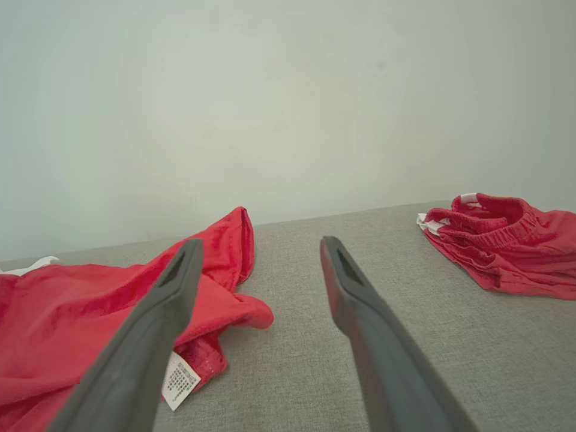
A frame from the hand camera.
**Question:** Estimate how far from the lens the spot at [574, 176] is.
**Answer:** 67.3 centimetres

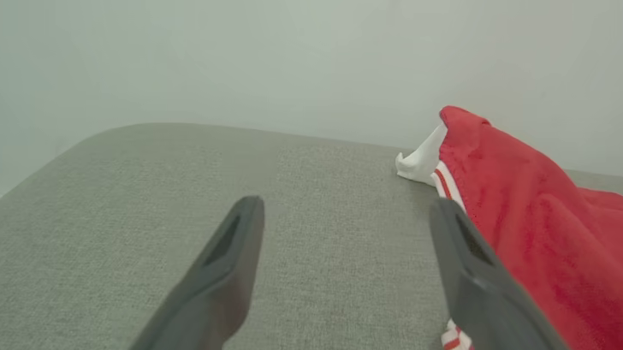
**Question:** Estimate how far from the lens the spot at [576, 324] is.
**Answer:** 22.5 centimetres

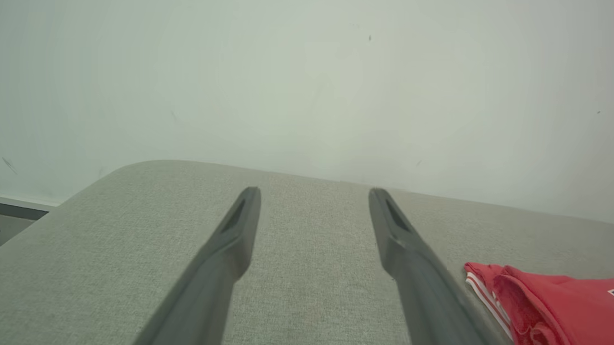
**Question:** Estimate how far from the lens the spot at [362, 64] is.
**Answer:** 58.9 centimetres

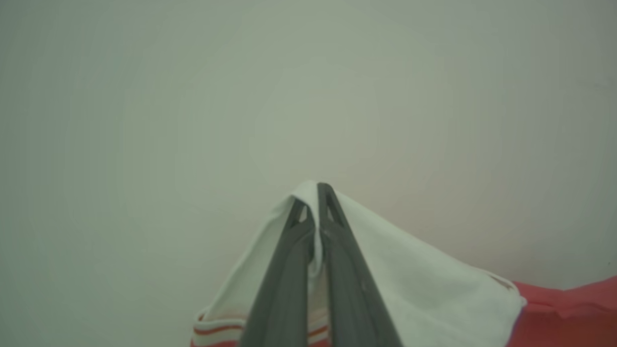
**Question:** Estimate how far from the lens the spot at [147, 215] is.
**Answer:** 26.8 centimetres

